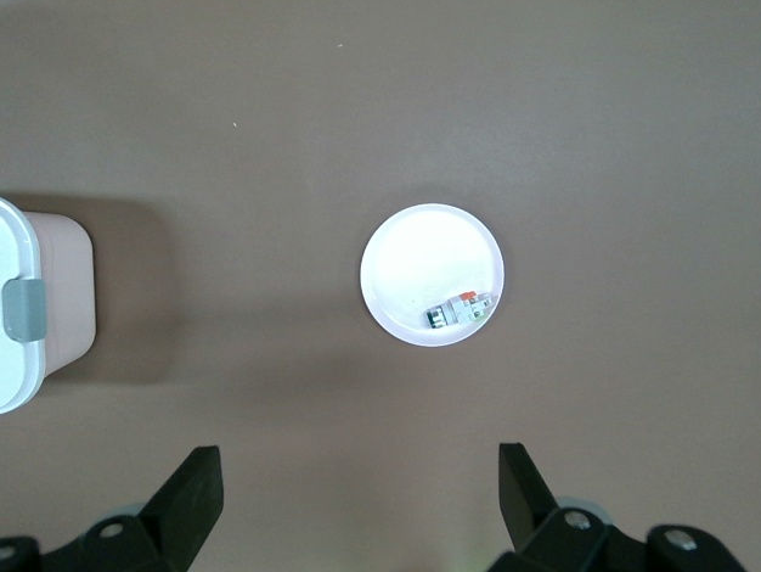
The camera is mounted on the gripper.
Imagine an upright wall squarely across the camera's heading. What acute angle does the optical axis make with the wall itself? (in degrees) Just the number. 8
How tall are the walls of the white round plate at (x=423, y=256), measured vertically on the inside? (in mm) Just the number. 14
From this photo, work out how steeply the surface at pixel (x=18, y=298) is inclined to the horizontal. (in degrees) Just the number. 3
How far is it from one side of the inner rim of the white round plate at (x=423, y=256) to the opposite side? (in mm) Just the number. 170
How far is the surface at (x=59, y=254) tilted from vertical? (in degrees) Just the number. 12
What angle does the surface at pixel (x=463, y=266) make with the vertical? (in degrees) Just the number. 89
